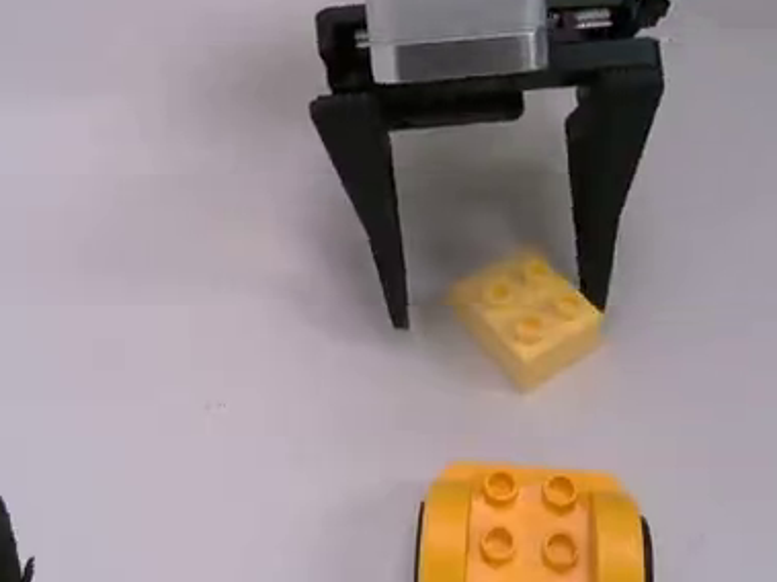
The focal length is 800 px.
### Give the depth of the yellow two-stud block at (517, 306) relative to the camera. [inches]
10.5

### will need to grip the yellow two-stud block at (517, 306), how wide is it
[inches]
1.7

